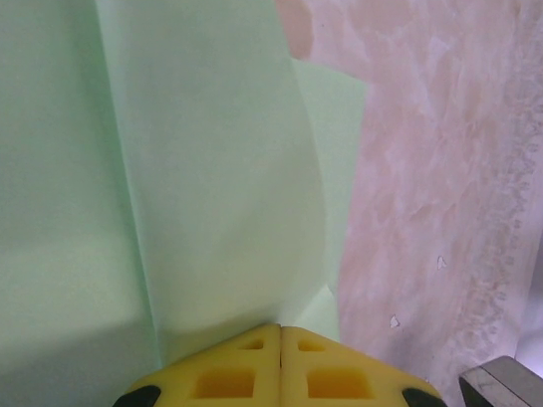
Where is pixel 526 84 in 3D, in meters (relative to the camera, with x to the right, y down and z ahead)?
(0.184, -0.086, 0.277)

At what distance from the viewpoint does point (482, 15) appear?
0.176 meters

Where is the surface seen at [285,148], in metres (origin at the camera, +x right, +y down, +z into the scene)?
(0.003, -0.012, 0.085)

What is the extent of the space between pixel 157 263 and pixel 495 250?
11.95 inches

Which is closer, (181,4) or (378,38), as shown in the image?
(181,4)

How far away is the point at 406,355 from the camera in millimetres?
181

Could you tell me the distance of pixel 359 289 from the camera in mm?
131

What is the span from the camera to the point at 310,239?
0.098 metres

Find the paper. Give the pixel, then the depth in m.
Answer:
(213, 160), 0.071 m

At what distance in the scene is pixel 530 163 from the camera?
1.151ft

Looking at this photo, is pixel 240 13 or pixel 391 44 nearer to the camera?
pixel 240 13

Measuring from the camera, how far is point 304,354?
0.075m

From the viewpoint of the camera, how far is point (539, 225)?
0.488 m

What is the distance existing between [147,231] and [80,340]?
20mm

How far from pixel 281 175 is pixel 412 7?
81 mm

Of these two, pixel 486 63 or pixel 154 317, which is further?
pixel 486 63

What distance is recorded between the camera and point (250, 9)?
71 millimetres

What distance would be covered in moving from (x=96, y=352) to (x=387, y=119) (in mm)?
102
